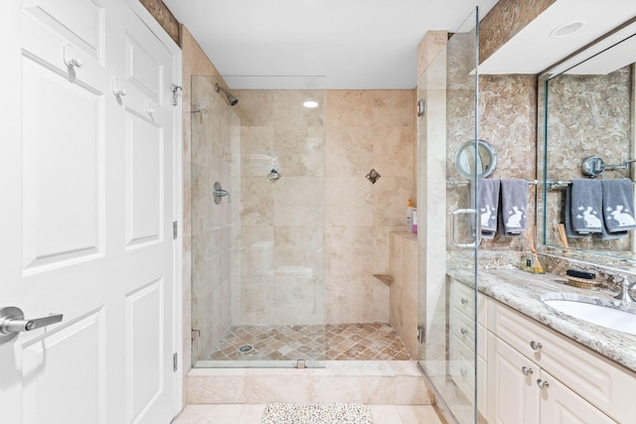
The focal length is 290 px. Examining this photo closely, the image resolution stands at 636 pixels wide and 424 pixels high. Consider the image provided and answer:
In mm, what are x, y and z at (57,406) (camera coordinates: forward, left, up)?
(962, 853, -637)

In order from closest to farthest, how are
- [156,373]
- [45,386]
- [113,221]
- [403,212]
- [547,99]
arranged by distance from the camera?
[45,386], [113,221], [156,373], [547,99], [403,212]

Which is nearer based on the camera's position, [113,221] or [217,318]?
[113,221]

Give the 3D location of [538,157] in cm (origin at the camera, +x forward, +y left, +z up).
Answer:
(198, -148, 37)

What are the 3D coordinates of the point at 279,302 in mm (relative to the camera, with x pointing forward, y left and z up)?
(2156, 281, -663)

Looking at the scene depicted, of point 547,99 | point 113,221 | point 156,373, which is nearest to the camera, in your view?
point 113,221

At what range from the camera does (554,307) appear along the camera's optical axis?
1.33m

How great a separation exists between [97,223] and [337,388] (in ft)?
5.56

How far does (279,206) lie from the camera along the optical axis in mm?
2125

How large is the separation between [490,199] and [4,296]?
2.29 metres

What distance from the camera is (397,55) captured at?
7.30 feet

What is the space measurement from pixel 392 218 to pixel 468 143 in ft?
5.22

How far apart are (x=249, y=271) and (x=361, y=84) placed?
2.02 meters

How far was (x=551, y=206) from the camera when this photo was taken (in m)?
1.88

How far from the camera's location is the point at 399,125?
301cm

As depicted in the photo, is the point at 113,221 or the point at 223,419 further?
the point at 223,419

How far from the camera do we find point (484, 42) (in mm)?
1853

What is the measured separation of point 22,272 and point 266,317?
1.51 meters

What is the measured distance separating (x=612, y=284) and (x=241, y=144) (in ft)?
7.48

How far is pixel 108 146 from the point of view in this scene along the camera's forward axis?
1200 mm

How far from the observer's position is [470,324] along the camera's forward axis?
152 cm

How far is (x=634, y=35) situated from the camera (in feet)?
4.57

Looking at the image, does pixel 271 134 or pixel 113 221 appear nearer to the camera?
pixel 113 221
